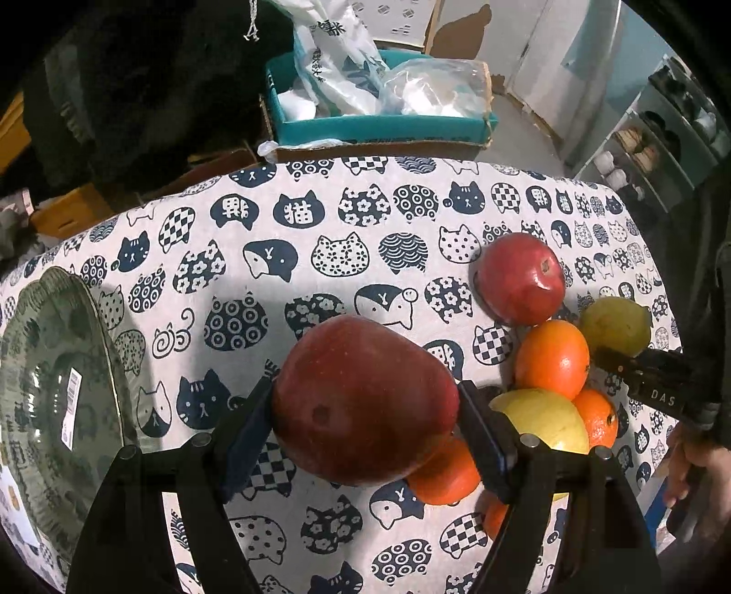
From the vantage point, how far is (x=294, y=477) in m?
0.132

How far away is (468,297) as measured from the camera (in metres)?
0.212

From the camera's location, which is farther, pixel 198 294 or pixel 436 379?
pixel 198 294

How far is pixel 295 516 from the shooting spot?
4.78 inches

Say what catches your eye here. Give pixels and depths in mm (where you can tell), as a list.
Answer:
- dark red apple (363, 403): 82 mm
- yellow apple (544, 420): 118 mm
- glass plate (49, 388)
- tablecloth (274, 274): 181 mm

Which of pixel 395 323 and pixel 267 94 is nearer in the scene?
pixel 395 323

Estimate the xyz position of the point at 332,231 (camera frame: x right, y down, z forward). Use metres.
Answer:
(-0.023, -0.057, 0.203)

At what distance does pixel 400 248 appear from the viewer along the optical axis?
212mm

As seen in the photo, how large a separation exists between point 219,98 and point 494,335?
1.761 ft

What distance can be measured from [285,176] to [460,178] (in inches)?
6.24

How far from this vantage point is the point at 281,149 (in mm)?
306

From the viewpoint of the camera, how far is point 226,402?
13.9cm

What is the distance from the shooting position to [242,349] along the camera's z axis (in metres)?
0.151

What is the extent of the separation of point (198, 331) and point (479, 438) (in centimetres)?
15.8

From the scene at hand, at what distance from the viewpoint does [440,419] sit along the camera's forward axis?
89 mm

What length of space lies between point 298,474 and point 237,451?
0.081 metres

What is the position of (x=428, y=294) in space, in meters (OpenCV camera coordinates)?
(0.049, -0.010, 0.205)

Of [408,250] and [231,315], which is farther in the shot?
[408,250]
